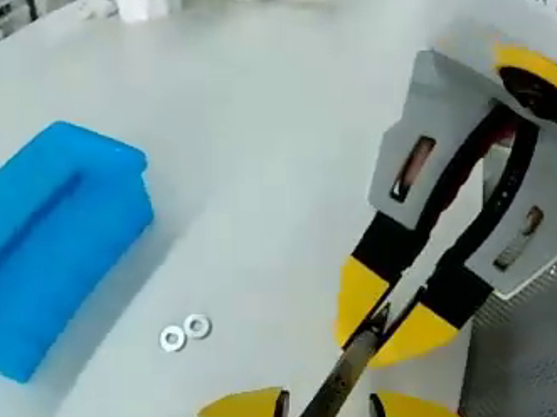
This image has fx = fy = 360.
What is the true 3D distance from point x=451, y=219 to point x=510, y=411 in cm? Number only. 14.8
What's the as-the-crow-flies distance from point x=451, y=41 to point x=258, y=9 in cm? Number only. 62.3
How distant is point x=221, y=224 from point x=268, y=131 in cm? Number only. 11.2
